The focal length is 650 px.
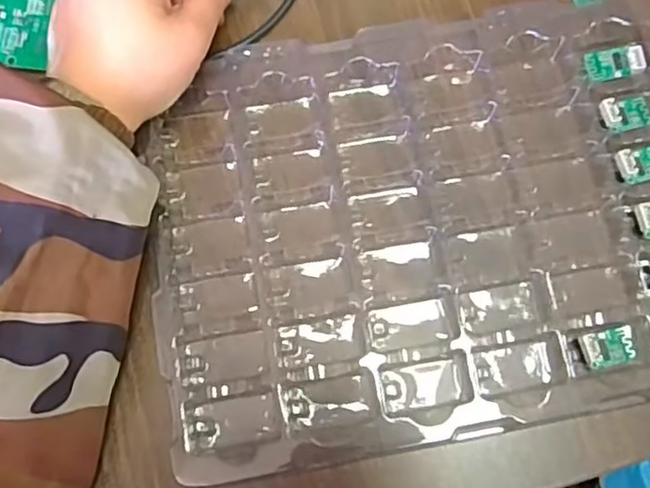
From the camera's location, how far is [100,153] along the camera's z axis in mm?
281

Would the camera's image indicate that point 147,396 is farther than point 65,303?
Yes

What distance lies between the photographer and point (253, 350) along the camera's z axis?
12.60 inches

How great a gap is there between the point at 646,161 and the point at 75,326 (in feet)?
0.950

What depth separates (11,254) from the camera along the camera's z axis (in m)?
0.264

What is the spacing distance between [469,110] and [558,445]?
174 millimetres

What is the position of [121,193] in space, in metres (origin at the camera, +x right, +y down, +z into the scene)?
(-0.088, -0.022, 0.289)

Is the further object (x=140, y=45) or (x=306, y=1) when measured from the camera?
(x=306, y=1)

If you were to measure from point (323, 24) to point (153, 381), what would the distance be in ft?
0.686

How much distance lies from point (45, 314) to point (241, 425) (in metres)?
0.100

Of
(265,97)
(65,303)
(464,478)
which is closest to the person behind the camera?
(65,303)

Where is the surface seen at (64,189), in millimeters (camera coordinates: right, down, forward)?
(-106, -22, 273)

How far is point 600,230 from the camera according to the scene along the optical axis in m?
0.329

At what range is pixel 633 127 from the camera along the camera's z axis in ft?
1.110

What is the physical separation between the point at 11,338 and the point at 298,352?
124 millimetres

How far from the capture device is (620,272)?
0.325 metres

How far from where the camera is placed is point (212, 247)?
33.4 cm

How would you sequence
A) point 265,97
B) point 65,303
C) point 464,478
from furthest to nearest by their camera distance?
point 265,97, point 464,478, point 65,303

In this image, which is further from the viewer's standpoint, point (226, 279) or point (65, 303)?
point (226, 279)

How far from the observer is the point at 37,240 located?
0.269 metres

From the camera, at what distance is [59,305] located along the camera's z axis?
275mm

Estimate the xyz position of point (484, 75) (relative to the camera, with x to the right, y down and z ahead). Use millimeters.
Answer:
(88, -92, 354)

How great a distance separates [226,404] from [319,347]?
0.167 feet
